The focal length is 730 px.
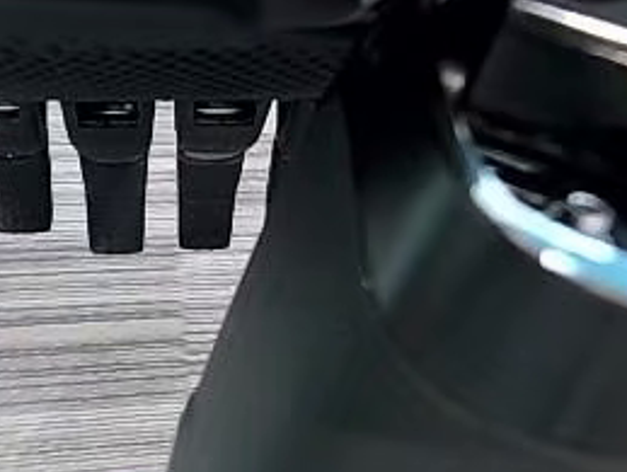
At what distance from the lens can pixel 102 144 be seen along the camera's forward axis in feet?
0.454

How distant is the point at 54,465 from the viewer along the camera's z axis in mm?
563

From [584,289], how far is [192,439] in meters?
0.045

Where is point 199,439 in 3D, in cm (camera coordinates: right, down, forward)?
(-1.2, 2.1, 7.9)

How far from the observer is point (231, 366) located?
0.074 meters

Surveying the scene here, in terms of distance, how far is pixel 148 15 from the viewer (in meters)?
0.064

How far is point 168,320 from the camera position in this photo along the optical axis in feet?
2.009

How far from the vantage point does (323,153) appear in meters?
0.066

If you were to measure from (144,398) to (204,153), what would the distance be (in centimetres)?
49.1

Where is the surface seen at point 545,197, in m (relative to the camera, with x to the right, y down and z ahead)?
(0.017, -0.003, 0.059)

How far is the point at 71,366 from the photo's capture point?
22.83 inches

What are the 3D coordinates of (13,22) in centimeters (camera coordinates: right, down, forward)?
(-2.8, -2.0, 6.4)

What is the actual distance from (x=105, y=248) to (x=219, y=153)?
6.1 cm

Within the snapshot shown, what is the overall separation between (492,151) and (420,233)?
10 mm

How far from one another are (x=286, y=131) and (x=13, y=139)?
5.6cm

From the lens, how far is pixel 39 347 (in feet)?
1.883

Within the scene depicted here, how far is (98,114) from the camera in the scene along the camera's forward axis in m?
0.119

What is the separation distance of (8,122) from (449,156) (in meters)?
0.090
